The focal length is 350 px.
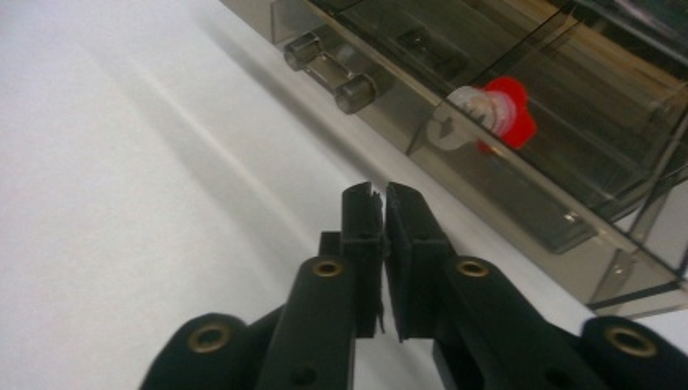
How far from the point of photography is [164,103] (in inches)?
7.93

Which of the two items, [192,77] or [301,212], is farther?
[192,77]

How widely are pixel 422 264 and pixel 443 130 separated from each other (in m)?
0.049

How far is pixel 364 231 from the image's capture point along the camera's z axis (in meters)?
0.082

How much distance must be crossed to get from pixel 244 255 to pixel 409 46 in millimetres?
136

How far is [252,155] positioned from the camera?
0.632 ft

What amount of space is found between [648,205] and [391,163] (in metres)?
0.116

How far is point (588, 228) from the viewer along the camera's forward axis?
0.298 feet

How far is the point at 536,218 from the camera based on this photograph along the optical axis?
0.101 meters

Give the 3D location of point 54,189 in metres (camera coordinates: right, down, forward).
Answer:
(-0.136, -0.002, 0.165)

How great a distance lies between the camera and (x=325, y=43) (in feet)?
0.387

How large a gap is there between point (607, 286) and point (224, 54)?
232 mm

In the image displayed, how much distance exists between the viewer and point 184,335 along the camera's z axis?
5.6 cm

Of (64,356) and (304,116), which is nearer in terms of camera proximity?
(64,356)

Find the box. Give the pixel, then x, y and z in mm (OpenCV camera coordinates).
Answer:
(520, 195), at (51, 0, 101)

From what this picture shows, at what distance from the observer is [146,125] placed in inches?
7.52

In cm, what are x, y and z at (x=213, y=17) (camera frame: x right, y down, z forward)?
(-9.2, -12.5, 24.7)

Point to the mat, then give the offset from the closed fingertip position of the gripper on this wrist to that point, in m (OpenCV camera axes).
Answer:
(122, 163), offset (-0.121, -0.022, 0.065)

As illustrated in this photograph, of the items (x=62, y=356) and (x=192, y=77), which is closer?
(x=62, y=356)
